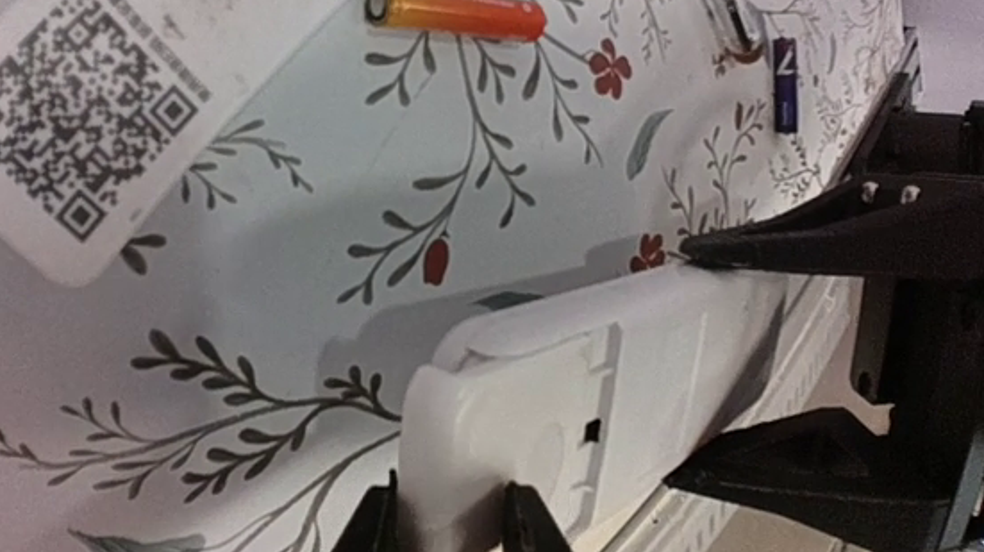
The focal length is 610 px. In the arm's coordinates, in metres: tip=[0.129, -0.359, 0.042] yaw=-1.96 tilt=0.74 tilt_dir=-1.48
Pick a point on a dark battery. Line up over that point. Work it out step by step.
Dark battery: pixel (786, 86)
Going straight down, the gripper lands at: (452, 508)
Error right in the image: about 0.215 m
Error up in the image: about 0.083 m
Image right, in the arm's axes = (cos(yaw), sin(yaw)) = (cos(-1.96), sin(-1.96)) = (-0.379, -0.925)
Image up, in the arm's axes = (-sin(yaw), cos(yaw)) = (0.925, -0.379)
Move = error right * image right + error up * image up = 0.215 * (-0.379, -0.925) + 0.083 * (0.925, -0.379) = (-0.005, -0.230) m
Target = tip + move = (0.129, -0.359) + (-0.005, -0.230) = (0.124, -0.589) m
Length of the move = sqrt((-0.005)^2 + (-0.230)^2) = 0.230 m
Lined up already (within 0.02 m)? 0.230 >= 0.02, so no
